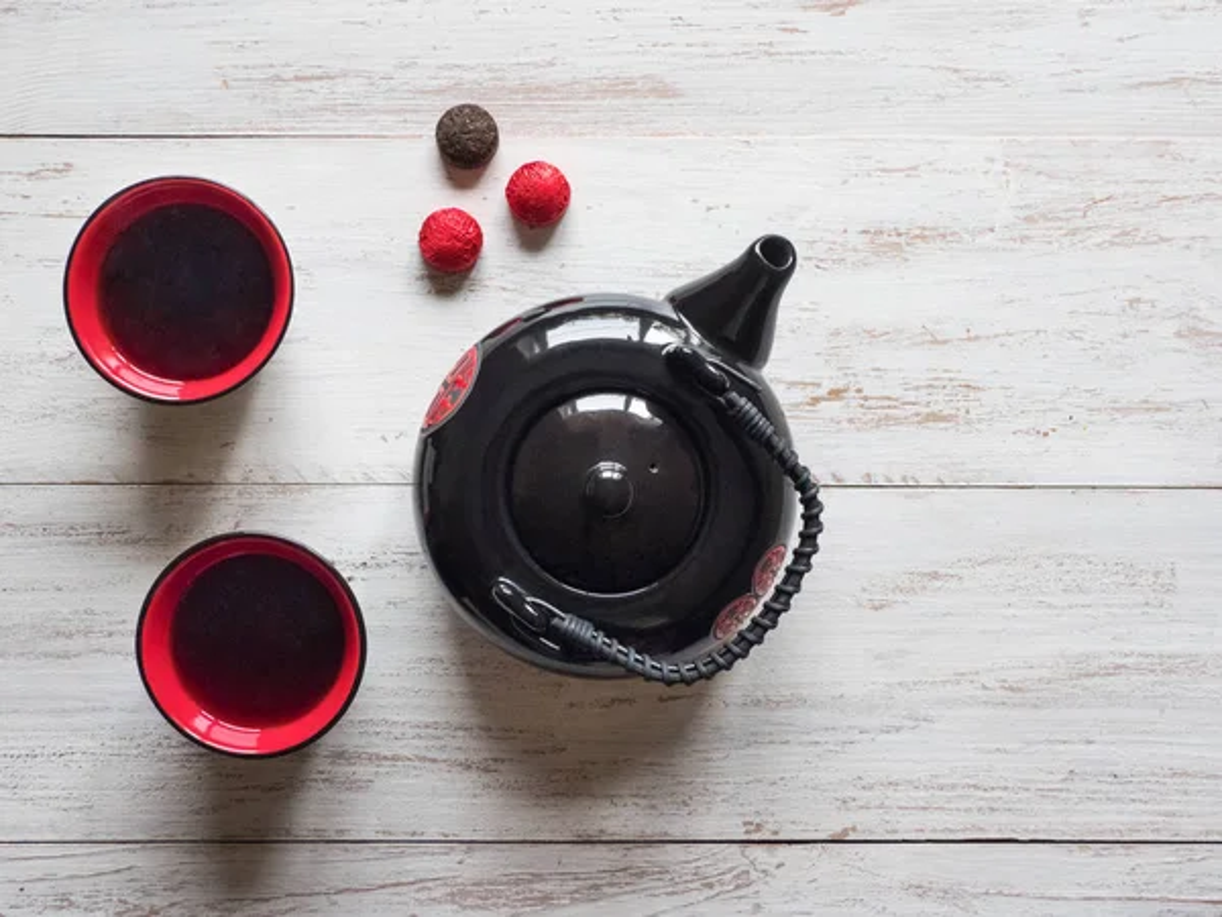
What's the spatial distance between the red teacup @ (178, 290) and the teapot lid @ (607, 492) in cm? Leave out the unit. 19.7
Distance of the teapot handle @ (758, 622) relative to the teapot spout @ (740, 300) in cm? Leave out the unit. 11.3
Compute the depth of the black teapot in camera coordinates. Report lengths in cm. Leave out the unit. 66.2
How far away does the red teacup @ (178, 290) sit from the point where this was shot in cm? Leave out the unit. 73.5
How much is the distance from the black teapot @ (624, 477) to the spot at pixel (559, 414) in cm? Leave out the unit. 3.6
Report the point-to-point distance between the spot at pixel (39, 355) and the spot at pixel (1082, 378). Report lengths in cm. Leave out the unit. 42.2
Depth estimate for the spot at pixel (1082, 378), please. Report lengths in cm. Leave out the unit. 79.0
